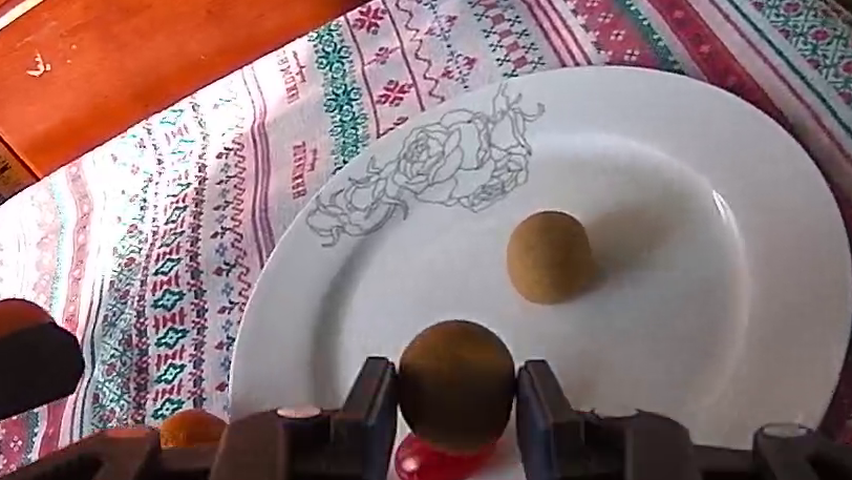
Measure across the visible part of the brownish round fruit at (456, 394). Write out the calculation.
Actual span ≈ 2.5 cm
Opposite edges: (456, 320), (456, 453)
Apparent span = 453 − 320 = 133 px
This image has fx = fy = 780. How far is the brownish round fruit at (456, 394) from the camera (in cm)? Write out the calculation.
Depth = focal length × actual span ÷ apparent span = 780 × 2.5 ÷ 133 = 14.7 cm
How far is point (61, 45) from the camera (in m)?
0.393
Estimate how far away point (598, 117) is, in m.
0.285
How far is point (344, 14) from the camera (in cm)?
40.8
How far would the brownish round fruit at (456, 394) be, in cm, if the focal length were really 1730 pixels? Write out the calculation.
Depth = focal length × actual span ÷ apparent span = 1730 × 2.5 ÷ 133 = 32.5 cm
